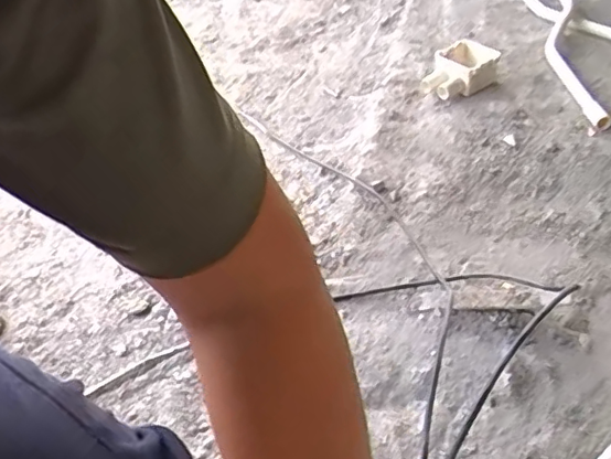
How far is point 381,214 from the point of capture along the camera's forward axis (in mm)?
819

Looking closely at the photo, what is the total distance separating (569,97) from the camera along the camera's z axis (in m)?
0.992

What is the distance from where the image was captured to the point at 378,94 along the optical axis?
3.605 feet

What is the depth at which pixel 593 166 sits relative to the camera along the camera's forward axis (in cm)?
86.5

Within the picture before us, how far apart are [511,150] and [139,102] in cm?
77.5

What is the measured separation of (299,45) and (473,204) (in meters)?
0.665

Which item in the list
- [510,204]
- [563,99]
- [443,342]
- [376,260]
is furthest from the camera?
[563,99]

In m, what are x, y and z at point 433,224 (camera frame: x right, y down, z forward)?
(0.168, -0.006, 0.810)

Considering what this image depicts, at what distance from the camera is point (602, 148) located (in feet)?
2.918

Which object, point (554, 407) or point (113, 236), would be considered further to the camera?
point (554, 407)

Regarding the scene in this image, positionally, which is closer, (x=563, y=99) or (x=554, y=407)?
(x=554, y=407)

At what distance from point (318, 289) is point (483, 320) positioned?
416mm

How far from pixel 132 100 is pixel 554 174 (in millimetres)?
753

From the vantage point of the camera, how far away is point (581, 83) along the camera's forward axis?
1001 millimetres

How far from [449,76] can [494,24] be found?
0.924 ft

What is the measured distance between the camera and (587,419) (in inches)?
22.61

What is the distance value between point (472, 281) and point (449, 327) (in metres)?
0.063

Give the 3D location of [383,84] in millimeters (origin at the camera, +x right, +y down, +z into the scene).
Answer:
(140, -256, 1126)

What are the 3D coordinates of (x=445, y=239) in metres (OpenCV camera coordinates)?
(0.176, 0.014, 0.780)

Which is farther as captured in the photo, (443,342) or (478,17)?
(478,17)

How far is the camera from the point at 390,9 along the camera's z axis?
1.382 meters

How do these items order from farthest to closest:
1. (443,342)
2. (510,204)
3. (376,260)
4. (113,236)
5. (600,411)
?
(510,204) → (376,260) → (443,342) → (600,411) → (113,236)

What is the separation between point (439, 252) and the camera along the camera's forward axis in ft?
2.505
